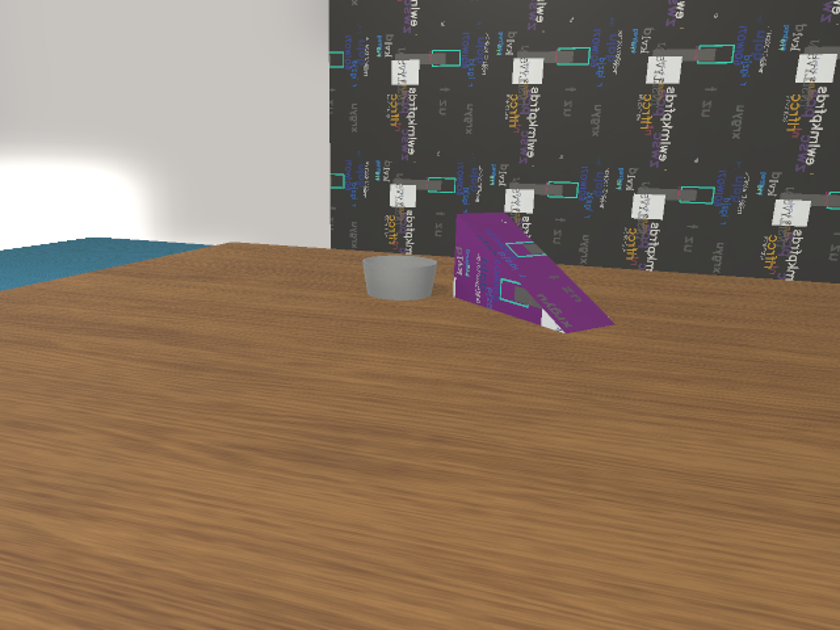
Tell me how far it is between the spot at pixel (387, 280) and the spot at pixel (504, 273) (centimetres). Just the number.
8.6
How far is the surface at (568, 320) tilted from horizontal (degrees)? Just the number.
28
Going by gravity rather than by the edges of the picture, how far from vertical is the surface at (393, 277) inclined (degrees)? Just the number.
9
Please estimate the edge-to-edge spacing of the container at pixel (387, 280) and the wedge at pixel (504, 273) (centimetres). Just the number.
1.3
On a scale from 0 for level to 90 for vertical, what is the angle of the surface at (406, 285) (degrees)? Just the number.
81
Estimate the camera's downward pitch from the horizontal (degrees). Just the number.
14
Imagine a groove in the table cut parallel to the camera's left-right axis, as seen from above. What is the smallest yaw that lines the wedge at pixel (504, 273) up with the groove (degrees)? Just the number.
57
